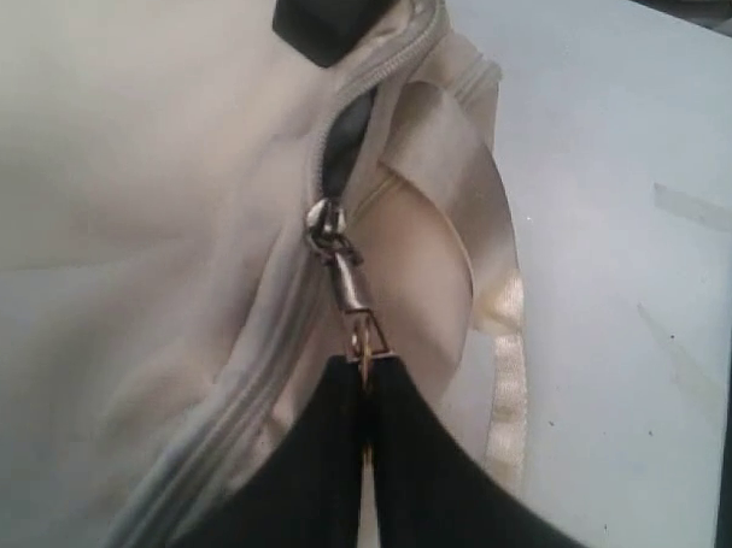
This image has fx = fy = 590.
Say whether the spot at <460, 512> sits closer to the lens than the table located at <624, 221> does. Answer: yep
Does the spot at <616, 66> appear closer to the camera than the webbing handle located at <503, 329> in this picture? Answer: nope
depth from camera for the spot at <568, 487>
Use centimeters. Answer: It's 28.4 cm away.
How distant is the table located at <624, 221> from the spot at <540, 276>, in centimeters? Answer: That's roughly 7.1 cm.
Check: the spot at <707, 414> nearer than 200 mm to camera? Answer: nope
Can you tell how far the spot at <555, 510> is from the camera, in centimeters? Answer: Somewhere near 27.9 cm.
